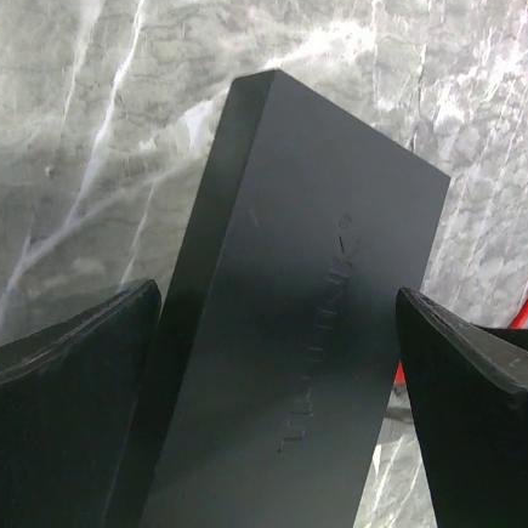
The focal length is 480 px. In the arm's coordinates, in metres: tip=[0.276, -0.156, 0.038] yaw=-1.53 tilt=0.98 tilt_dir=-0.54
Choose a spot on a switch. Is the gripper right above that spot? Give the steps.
Switch: pixel (294, 310)
Going straight down, the gripper lands at: (273, 296)
Gap right in the picture: about 0.005 m
Gap up in the picture: about -0.004 m
Picture right, in the arm's axes = (cos(yaw), sin(yaw)) = (cos(-1.53), sin(-1.53)) = (0.041, -0.999)
Picture up, in the arm's axes = (-sin(yaw), cos(yaw)) = (0.999, 0.041)
Move = gap right * picture right + gap up * picture up = 0.005 * (0.041, -0.999) + (-0.004) * (0.999, 0.041) = (-0.004, -0.005) m
Goal = tip + move = (0.276, -0.156) + (-0.004, -0.005) = (0.272, -0.161) m
Length of the move = sqrt((-0.004)^2 + (-0.005)^2) = 0.006 m
Lined up (within 0.02 m)? 0.006 < 0.02, so yes
